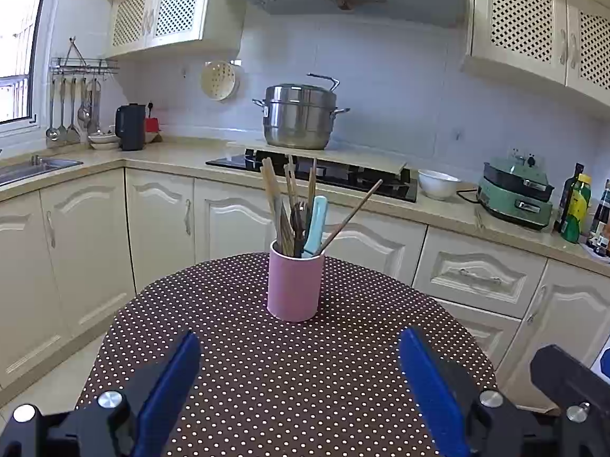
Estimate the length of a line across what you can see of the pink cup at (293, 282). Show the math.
Real span ≈ 7.9 cm
Endpoints: (268, 280), (320, 286)
Apparent span = √((320 - 268)² + (286 - 280)²) = 52 px
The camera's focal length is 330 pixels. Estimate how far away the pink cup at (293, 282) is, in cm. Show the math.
Depth = focal length × real span / apparent span = 330 × 7.9 / 52 = 50.1 cm
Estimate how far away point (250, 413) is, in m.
0.33
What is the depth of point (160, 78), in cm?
168.4
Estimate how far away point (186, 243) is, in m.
1.27
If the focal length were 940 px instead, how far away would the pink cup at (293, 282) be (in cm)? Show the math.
Depth = focal length × real span / apparent span = 940 × 7.9 / 52 = 142.8 cm
